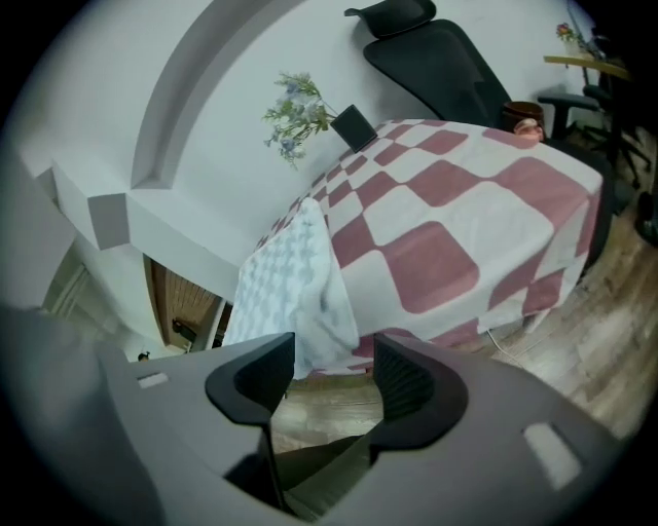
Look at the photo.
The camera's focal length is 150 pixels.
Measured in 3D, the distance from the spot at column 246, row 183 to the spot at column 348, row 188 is 550 mm.
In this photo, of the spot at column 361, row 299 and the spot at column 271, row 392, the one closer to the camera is the spot at column 271, row 392.
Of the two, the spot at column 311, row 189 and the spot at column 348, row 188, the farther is the spot at column 311, row 189.
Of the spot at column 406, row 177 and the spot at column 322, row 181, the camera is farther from the spot at column 322, row 181.
